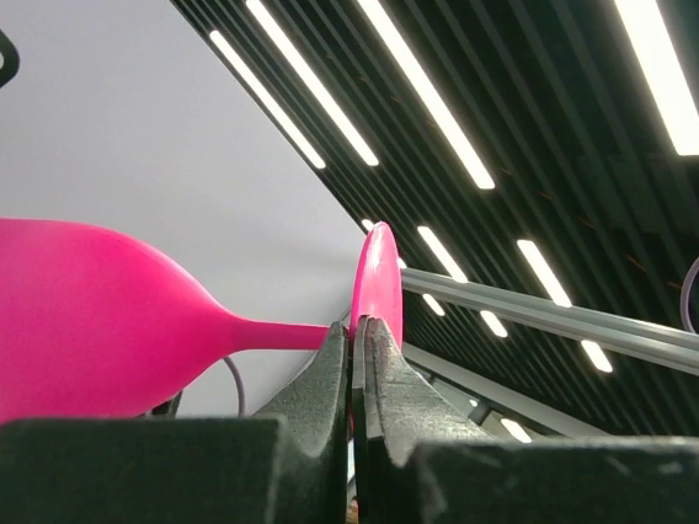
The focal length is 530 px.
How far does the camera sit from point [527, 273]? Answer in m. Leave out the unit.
2.9
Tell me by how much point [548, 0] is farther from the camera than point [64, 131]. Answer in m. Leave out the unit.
1.0
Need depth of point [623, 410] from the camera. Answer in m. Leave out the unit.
3.3
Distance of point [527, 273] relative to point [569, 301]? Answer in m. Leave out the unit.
0.3
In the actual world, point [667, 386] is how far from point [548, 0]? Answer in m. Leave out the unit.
2.2
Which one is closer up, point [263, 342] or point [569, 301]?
point [263, 342]
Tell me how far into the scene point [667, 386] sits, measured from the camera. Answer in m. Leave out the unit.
2.9
